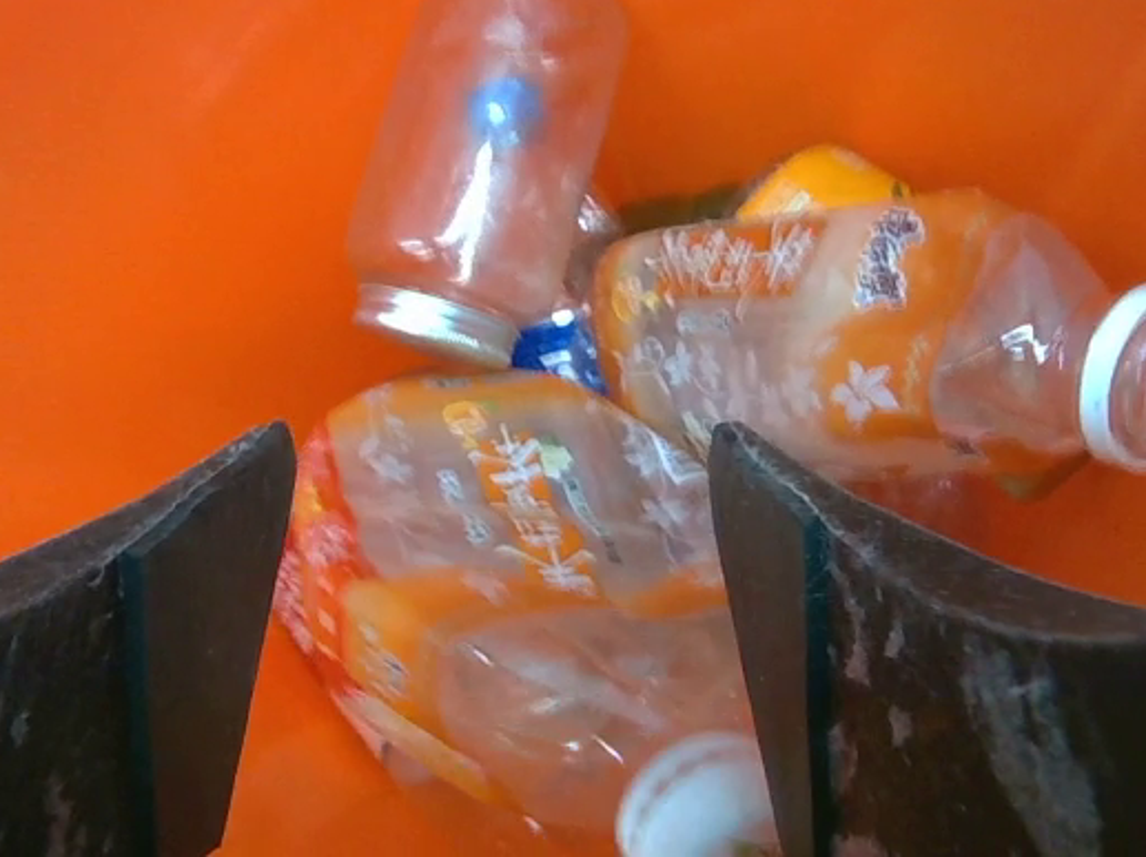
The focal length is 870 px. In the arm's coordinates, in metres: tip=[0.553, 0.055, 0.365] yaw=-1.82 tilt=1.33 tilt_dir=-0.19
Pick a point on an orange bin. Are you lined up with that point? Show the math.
Orange bin: at (114, 25)
Going straight down, the gripper lands at: (576, 525)
Offset right in the picture ≈ -0.106 m
Offset up in the picture ≈ 0.125 m
Picture right, in the arm's axes = (cos(yaw), sin(yaw)) = (cos(-1.82), sin(-1.82)) = (-0.247, -0.969)
Picture up, in the arm's axes = (-sin(yaw), cos(yaw)) = (0.969, -0.247)
Move = offset right × picture right + offset up × picture up = -0.106 × (-0.247, -0.969) + 0.125 × (0.969, -0.247) = (0.147, 0.072) m
Target = tip + move = (0.553, 0.055) + (0.147, 0.072) = (0.700, 0.127) m
Distance to move = √(0.147² + 0.072²) = 0.164 m
Lined up (within 0.02 m)? 0.164 ≥ 0.02, so no
